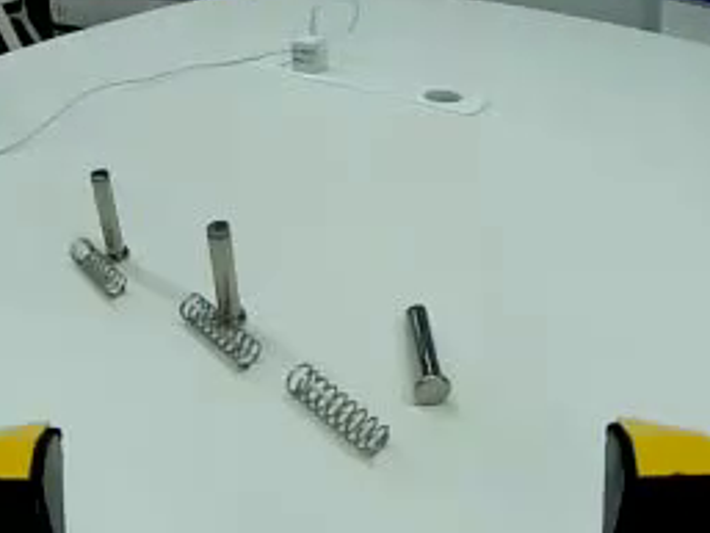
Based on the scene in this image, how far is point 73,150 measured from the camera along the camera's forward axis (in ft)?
1.544

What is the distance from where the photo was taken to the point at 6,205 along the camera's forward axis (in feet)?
1.278

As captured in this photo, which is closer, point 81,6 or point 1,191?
point 1,191

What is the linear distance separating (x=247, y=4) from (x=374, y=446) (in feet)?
3.228

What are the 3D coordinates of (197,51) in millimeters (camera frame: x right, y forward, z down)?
(-217, 738, -291)

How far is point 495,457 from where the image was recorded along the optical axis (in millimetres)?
231

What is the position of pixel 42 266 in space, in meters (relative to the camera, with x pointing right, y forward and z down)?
(-0.195, 0.331, 0.007)

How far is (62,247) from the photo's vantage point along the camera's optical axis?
0.351 m

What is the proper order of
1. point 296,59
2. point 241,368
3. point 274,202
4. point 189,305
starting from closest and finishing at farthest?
point 241,368 < point 189,305 < point 274,202 < point 296,59

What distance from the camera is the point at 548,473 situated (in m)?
0.222

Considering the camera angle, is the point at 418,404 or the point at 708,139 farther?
the point at 708,139

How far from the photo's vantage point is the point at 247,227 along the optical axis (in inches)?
14.72

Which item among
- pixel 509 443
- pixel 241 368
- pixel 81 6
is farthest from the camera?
pixel 81 6

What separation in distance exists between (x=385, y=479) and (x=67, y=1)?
191.21 inches

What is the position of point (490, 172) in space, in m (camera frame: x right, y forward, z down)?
(0.106, 0.441, -0.071)

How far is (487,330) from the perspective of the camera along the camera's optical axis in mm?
297

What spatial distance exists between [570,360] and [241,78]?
0.496 meters

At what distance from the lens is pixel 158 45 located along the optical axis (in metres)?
0.771

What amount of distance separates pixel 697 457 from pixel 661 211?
34.5 cm

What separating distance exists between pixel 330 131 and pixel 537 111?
212 mm

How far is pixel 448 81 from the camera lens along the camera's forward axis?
62.0cm

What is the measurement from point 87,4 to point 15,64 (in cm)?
379.4

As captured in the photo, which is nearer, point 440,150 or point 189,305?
point 189,305
